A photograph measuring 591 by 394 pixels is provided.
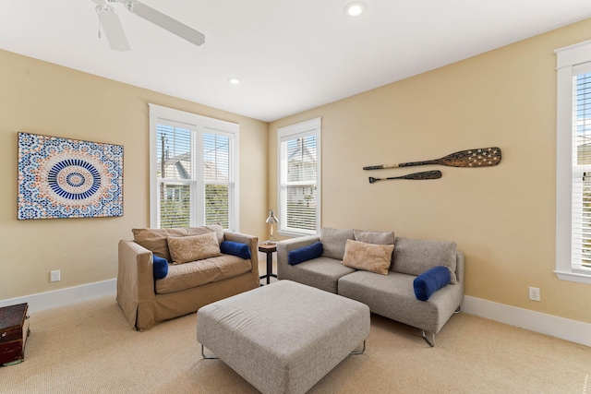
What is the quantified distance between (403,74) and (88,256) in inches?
176

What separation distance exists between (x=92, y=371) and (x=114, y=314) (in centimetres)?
101

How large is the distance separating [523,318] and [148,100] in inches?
200

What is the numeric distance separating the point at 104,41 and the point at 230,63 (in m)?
1.18

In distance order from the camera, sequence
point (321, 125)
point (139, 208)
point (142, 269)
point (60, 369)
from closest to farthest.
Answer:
point (60, 369), point (142, 269), point (139, 208), point (321, 125)

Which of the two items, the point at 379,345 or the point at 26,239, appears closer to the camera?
the point at 379,345

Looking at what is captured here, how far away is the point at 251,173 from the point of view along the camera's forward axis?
482 cm

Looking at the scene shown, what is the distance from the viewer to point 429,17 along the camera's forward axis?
82.9 inches

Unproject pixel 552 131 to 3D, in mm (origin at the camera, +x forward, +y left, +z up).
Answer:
(2271, -2321, 592)

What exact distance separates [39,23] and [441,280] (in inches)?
165

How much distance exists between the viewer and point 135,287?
2428mm

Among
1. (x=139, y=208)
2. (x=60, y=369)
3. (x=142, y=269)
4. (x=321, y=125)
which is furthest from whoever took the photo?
(x=321, y=125)

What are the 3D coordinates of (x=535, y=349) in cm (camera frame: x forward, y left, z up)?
(208, -198, -126)

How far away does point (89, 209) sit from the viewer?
121 inches

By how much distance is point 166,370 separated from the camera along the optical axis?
1849 millimetres

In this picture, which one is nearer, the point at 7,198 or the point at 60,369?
the point at 60,369

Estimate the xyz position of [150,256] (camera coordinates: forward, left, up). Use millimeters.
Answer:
(2463, 1414, -578)

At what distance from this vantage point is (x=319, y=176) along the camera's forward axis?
414 centimetres

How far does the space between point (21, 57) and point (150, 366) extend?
11.2 feet

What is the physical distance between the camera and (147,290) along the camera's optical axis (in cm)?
243

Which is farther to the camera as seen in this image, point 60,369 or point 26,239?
point 26,239

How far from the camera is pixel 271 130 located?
5016mm

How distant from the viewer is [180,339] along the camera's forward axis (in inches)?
89.7
